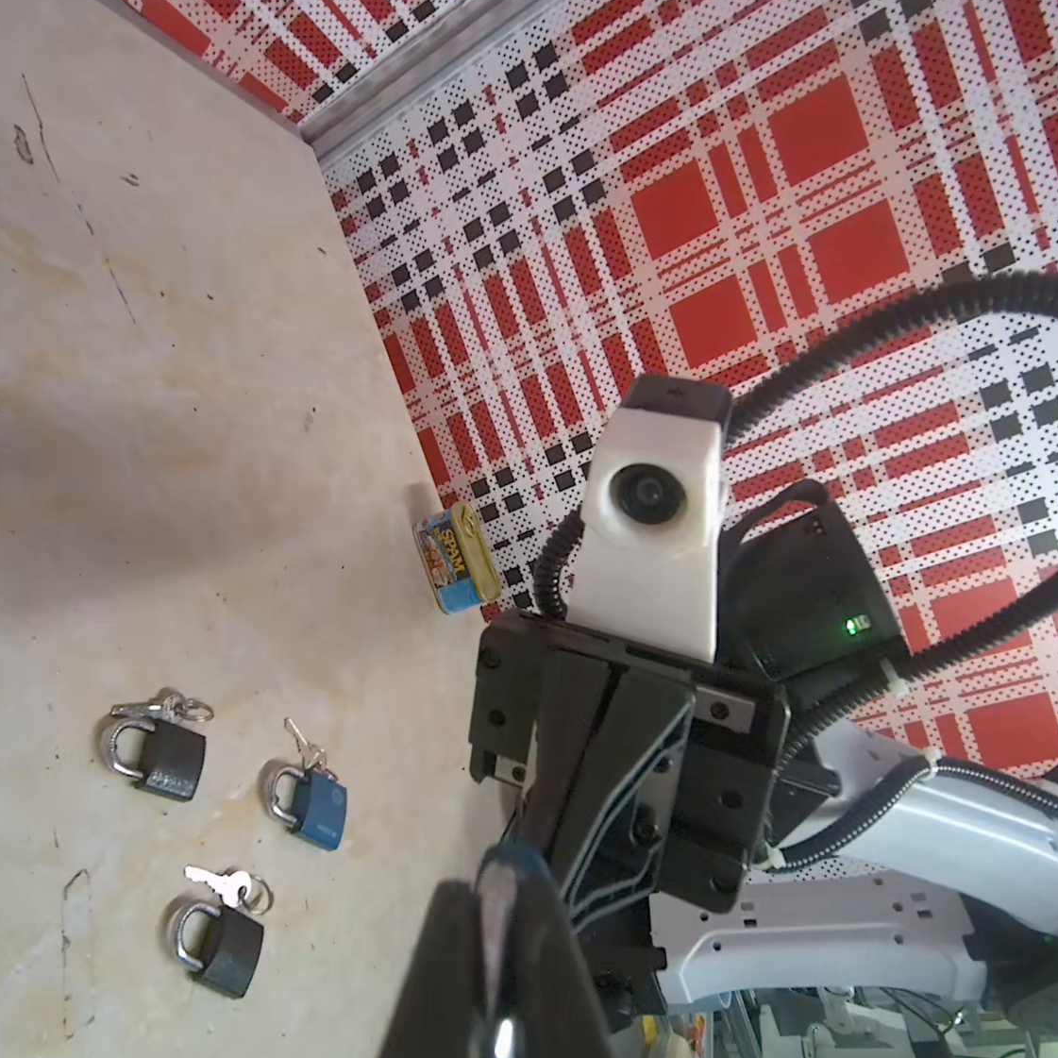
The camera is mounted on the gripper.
Query: How far does the black padlock at (x=225, y=964) extend at its longest?
Result: roughly 4.6 centimeters
Query: The black padlock at (x=225, y=964) is how far from the camera?
Result: roughly 31.0 centimeters
